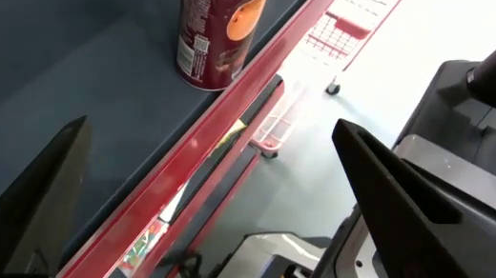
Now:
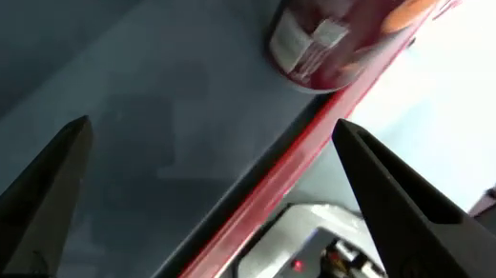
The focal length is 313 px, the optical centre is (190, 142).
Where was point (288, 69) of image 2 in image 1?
[189, 75]
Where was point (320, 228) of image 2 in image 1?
[276, 256]
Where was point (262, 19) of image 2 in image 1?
[172, 47]
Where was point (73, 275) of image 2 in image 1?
hidden
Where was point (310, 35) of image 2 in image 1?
[192, 47]
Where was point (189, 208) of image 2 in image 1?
[120, 165]
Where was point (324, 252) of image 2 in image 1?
out of view
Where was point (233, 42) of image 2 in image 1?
[152, 61]
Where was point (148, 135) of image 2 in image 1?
[92, 120]
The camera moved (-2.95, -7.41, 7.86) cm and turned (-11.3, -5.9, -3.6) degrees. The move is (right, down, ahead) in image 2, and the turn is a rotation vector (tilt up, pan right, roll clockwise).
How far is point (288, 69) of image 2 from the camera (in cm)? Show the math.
Match in image 1: (189, 75)
Lens distortion: small
Without the rotation = (189, 75) rotated by (11.3, 5.9, 3.6) degrees = (229, 7)
Parallax in y = 7 − 69 = -62 px
Pixels from centre = 7 − 142 = -135 px
Depth = (focal length × move down − pixels from centre × move ahead) ÷ parallax = (313 × (-7.41) − (-135) × 7.86) ÷ (-62) = (-2319.33 − (-1061.1)) ÷ (-62) = -1258.23 ÷ (-62) = 20.3 cm
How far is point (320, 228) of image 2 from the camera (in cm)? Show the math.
Match in image 1: (276, 256)
Lens distortion: small
Without the rotation = (276, 256) rotated by (11.3, 5.9, 3.6) degrees = (301, 198)
Parallax in y = 198 − 228 = -30 px
Pixels from centre = 198 − 142 = 56 px
Depth = (focal length × move down − pixels from centre × move ahead) ÷ parallax = (313 × (-7.41) − 56 × 7.86) ÷ (-30) = (-2319.33 − 440.16) ÷ (-30) = -2759.49 ÷ (-30) = 92.0 cm
